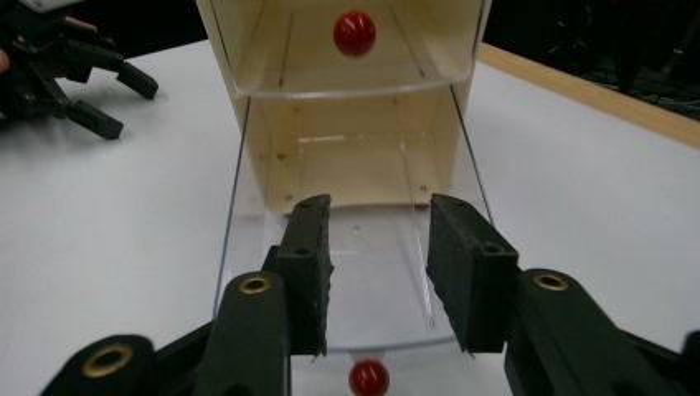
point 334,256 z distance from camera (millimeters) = 233
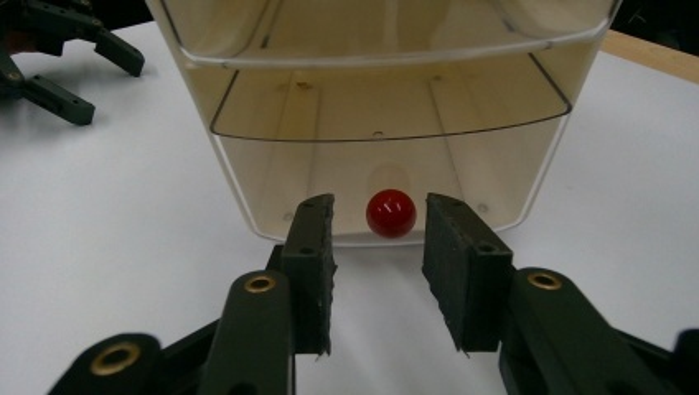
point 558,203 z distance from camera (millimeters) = 194
